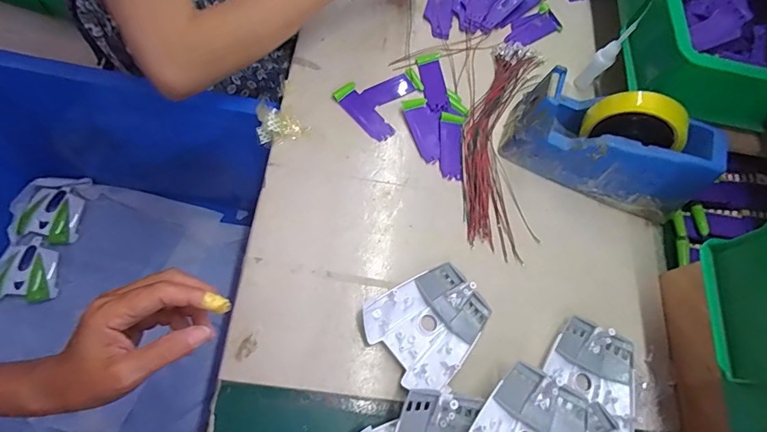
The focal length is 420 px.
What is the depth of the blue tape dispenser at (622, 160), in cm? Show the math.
Edge pixels: (514, 107), (710, 184)
Physical span ≈ 22.2 cm
Apparent span = √((710 - 514)² + (184 - 107)²) = 211 px
Distance from the camera = focal length × physical span / apparent span = 420 × 22.2 / 211 = 44.2 cm
